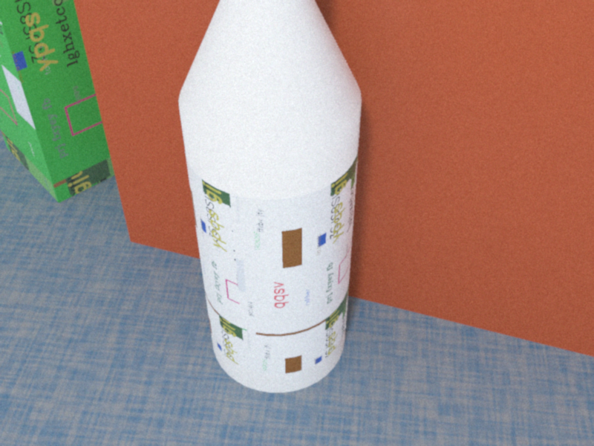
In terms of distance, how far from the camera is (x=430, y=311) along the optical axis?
1.177ft

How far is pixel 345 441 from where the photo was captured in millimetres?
313

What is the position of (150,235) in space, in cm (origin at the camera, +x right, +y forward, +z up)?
(-7.9, 38.9, -0.7)

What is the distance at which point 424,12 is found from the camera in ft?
0.83

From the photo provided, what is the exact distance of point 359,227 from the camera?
0.34 m

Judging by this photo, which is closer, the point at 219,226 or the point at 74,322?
the point at 219,226

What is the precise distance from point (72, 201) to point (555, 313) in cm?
27.1

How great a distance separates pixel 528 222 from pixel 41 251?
0.828 feet

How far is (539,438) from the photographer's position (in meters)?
0.31

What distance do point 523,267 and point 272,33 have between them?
0.17 meters

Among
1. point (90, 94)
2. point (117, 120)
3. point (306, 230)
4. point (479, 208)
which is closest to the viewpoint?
point (306, 230)

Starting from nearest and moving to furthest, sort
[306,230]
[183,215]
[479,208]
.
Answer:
[306,230] → [479,208] → [183,215]

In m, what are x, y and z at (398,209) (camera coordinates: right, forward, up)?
(0.045, 0.320, 0.006)

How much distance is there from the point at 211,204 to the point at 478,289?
0.473 feet

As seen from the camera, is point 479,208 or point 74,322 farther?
point 74,322

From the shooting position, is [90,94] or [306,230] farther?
[90,94]

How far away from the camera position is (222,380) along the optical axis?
1.098 feet

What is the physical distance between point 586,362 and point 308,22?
218 mm

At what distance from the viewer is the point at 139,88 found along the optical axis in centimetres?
32.0

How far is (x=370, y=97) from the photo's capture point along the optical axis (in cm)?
28.5

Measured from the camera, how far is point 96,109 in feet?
1.32

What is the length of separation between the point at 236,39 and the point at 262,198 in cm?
5.4

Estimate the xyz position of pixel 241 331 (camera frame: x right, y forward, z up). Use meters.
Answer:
(-0.023, 0.303, -0.045)
